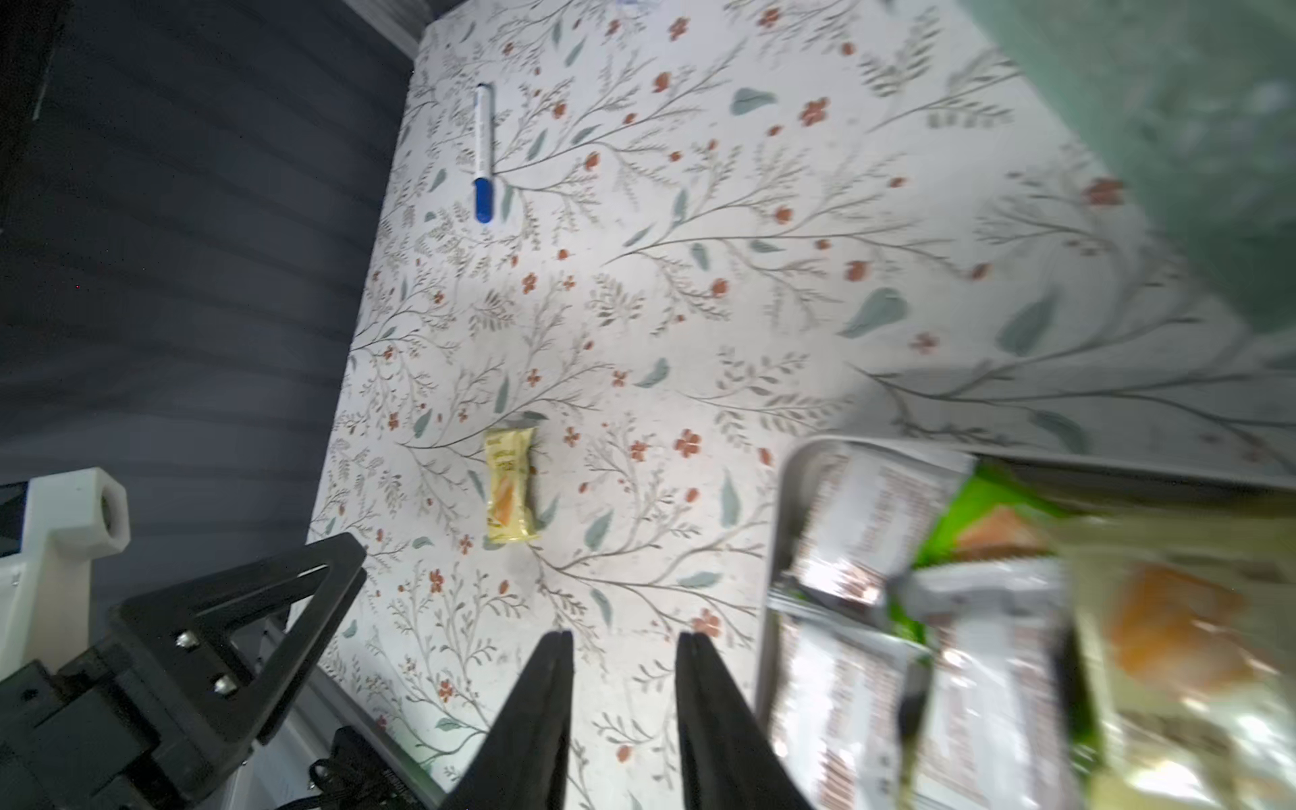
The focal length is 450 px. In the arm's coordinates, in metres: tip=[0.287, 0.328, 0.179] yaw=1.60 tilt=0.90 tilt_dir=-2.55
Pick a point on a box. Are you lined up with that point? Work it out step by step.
Box: at (781, 649)
Where the gripper would land if lowered straight down: (787, 591)
Error right in the picture ≈ -0.006 m
Error up in the picture ≈ -0.022 m
Picture right, in the arm's axes = (cos(yaw), sin(yaw)) = (cos(1.60), sin(1.60)) = (-0.029, 1.000)
Picture up, in the arm's axes = (-sin(yaw), cos(yaw)) = (-1.000, -0.029)
Move = error right × picture right + error up × picture up = -0.006 × (-0.029, 1.000) + (-0.022) × (-1.000, -0.029) = (0.022, -0.005) m
New position = tip + move = (0.287, 0.328) + (0.022, -0.005) = (0.309, 0.323) m
Distance to move = √(0.022² + (-0.005)²) = 0.023 m
Lined up (within 0.02 m)? 0.023 ≥ 0.02, so no
